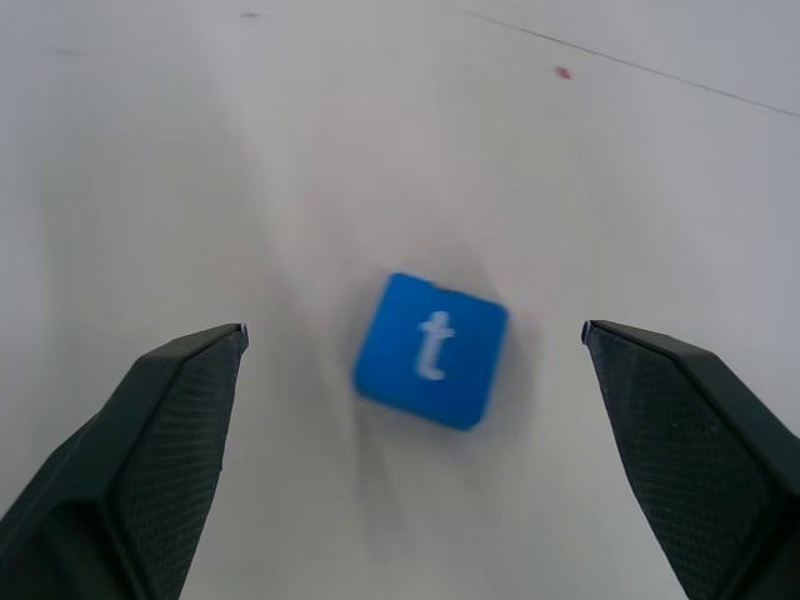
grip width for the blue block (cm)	3.2
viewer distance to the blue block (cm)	12.1
